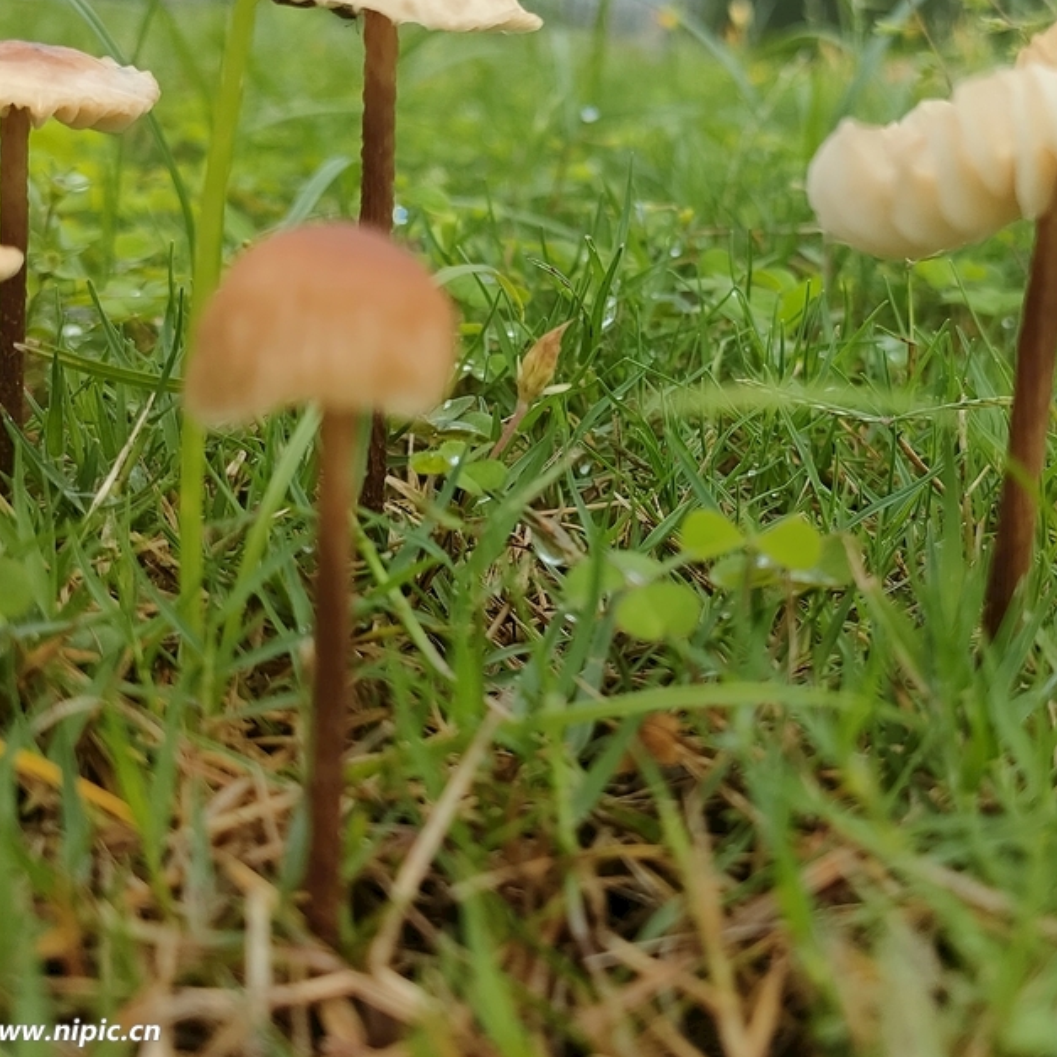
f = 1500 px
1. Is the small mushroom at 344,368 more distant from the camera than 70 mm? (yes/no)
yes
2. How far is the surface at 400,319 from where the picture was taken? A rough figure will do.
The depth is 116 mm.
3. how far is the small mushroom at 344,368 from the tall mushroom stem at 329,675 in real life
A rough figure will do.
Just about 29 mm.
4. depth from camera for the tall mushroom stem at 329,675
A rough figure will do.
It's 128 mm away.
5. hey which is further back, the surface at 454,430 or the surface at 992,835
The surface at 454,430, it's more distant.
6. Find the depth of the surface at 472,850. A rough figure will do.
About 134 mm.
